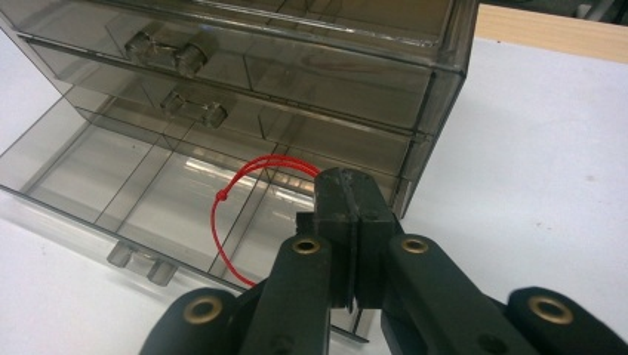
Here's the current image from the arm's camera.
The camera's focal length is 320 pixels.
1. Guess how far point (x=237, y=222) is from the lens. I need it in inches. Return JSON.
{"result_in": 7.3}
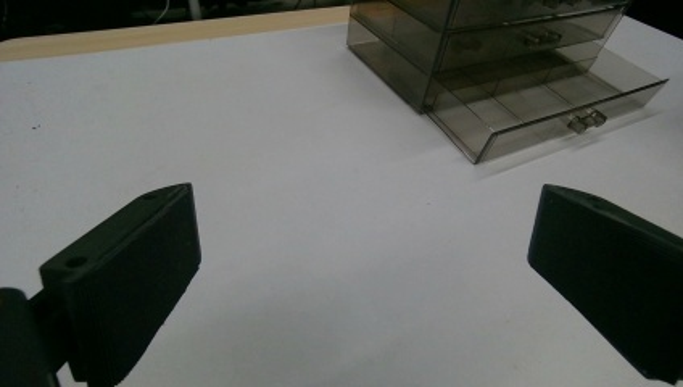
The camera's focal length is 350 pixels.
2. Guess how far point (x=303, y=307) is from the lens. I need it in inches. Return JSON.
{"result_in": 6.8}
